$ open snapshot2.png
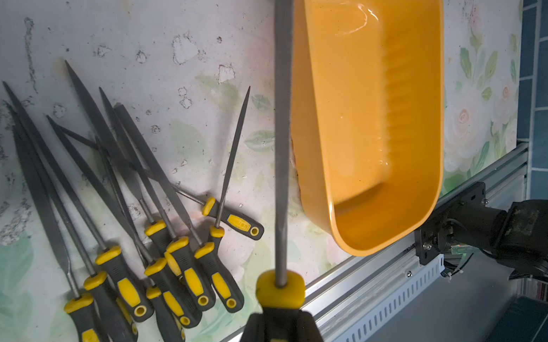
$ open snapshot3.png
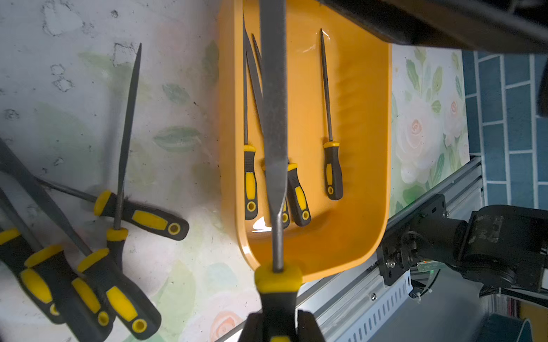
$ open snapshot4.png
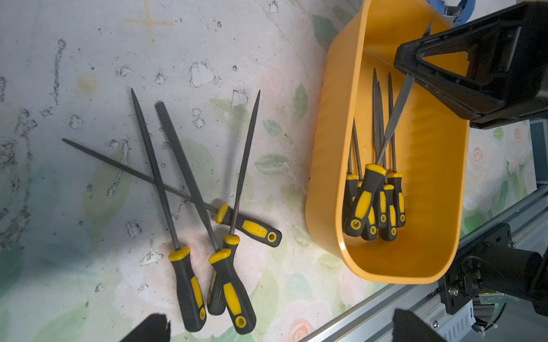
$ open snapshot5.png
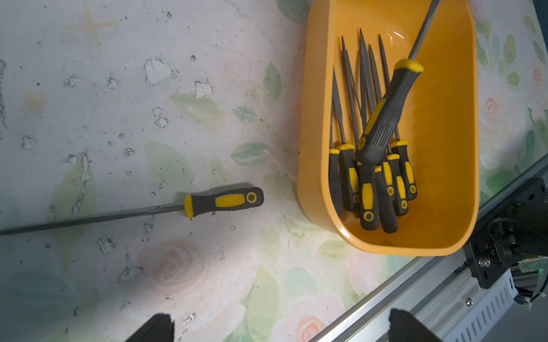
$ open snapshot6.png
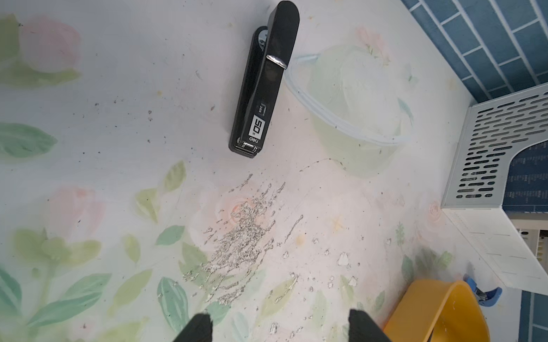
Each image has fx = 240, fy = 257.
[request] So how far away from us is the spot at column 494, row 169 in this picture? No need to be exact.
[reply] Around 41 centimetres
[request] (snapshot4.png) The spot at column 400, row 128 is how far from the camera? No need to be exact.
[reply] Around 29 centimetres
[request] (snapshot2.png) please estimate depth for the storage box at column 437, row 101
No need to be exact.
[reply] Around 24 centimetres
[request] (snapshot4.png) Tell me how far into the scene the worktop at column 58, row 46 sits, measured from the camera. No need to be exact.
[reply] Around 16 centimetres
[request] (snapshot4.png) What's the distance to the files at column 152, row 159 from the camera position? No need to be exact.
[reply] Around 18 centimetres
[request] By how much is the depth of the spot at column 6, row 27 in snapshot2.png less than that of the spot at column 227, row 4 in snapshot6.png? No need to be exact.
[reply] 13 centimetres
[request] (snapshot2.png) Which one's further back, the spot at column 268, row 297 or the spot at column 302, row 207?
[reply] The spot at column 302, row 207
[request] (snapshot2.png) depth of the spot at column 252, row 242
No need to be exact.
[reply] Around 24 centimetres
